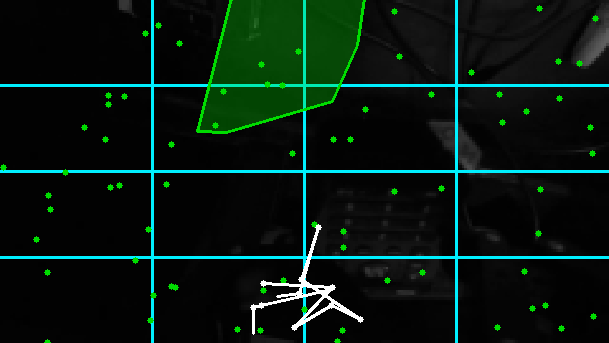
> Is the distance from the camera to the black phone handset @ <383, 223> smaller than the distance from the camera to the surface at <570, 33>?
yep
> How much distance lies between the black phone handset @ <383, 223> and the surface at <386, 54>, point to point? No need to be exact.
About 21 cm.
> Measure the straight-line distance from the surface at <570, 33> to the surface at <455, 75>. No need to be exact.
Approximately 9 cm.
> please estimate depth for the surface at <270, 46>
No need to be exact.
Somewhere near 30 cm.
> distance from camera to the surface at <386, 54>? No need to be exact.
Approximately 30 cm.
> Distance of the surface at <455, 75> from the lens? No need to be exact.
31 cm, roughly.
